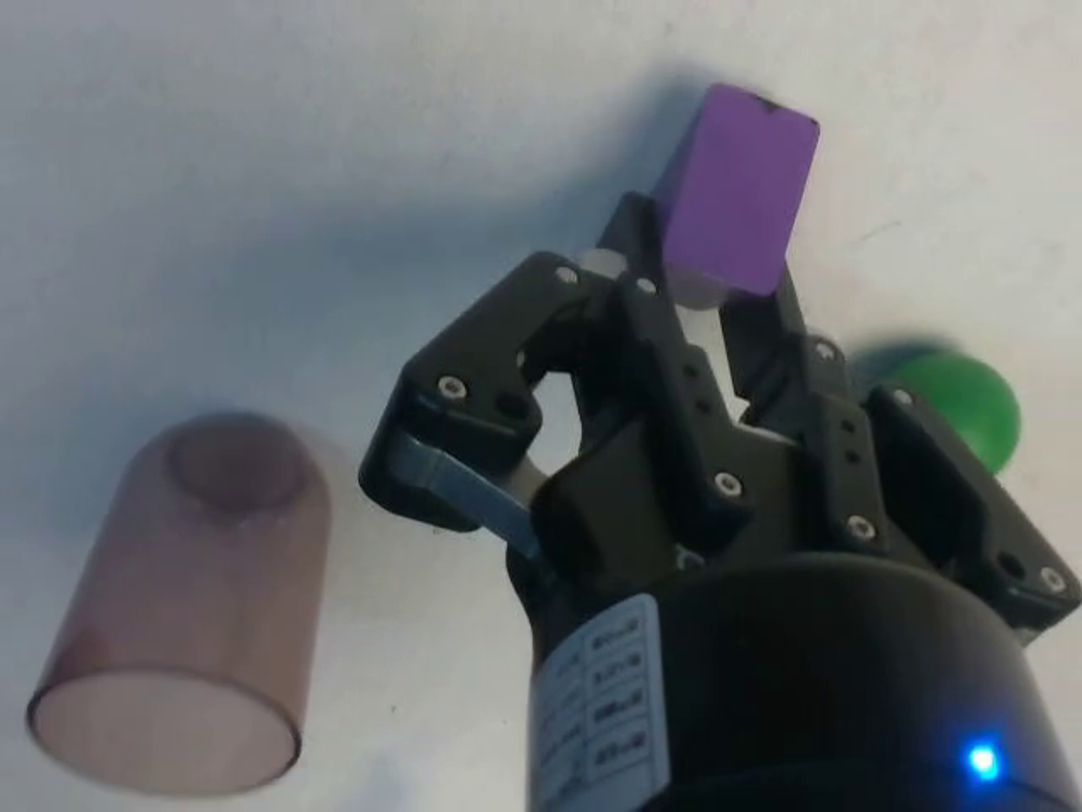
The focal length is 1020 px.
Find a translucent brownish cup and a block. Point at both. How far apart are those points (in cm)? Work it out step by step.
Translucent brownish cup: pixel (195, 609), depth ≈ 26.0 cm
Block: pixel (737, 198), depth ≈ 23.6 cm
Offset across the image ≈ 16.4 cm
Depth offset = 26.0 - 23.6 = 2.4 cm
Straight-line distance = √(offset across the image² + depth offset²) = √(16.4² + 2.4²) = 16.6 cm
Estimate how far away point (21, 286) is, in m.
0.286
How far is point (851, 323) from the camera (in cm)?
30.1
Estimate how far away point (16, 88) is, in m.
0.246
